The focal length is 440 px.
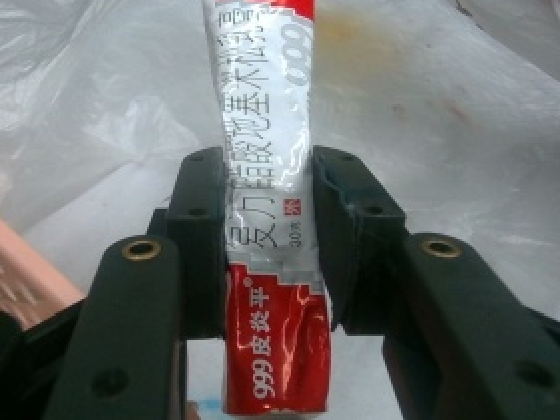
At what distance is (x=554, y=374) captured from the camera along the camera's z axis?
2.10 inches

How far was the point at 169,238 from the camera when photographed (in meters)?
0.078

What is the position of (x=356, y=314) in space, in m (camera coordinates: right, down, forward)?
(0.014, 0.019, 0.080)

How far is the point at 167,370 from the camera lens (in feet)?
0.171

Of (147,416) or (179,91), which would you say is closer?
(147,416)

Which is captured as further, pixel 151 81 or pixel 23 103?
pixel 151 81

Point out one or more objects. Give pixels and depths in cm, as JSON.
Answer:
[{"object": "tube", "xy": [271, 222], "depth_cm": 9.1}]

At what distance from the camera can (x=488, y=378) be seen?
52 millimetres

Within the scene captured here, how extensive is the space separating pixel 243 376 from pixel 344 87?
26.7 cm

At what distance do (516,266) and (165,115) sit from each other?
0.216 metres

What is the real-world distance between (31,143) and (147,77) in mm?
89

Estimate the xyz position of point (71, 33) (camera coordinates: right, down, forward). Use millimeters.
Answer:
(-147, -125, 296)

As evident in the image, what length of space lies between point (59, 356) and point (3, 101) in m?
0.237

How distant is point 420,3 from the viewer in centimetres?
42.6

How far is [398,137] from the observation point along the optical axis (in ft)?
0.957

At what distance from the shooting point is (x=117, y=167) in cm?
23.4

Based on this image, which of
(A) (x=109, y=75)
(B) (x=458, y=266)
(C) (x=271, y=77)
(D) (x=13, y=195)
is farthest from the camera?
(A) (x=109, y=75)

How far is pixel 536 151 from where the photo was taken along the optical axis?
30.9cm
